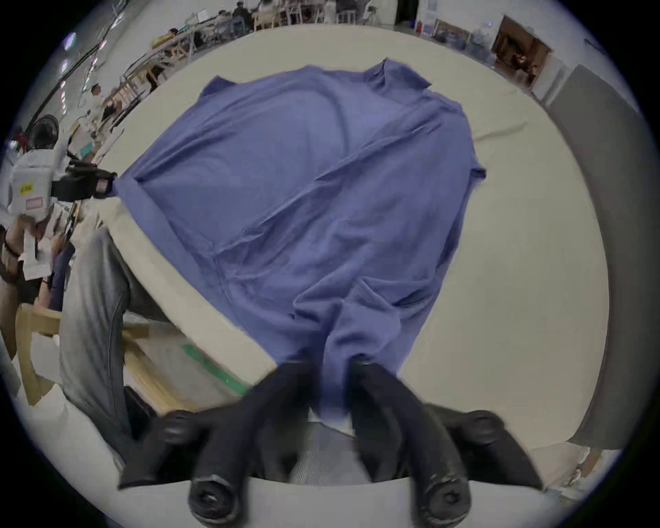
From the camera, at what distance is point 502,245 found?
229 millimetres
